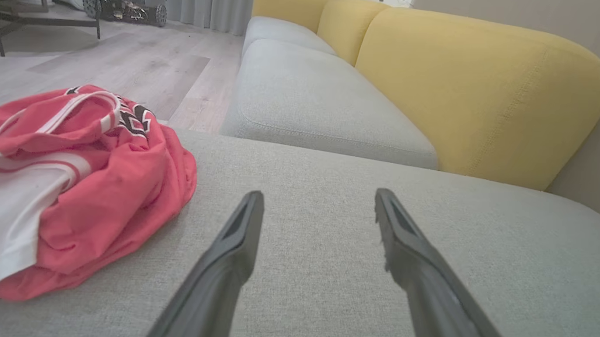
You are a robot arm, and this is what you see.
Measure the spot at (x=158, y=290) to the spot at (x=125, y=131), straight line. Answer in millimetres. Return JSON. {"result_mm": 144}
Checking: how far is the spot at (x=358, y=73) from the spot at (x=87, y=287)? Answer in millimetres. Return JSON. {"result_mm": 1311}
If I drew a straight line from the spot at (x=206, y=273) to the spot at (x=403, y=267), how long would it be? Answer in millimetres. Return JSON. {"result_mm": 53}
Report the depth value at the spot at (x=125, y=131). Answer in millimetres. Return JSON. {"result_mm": 267}
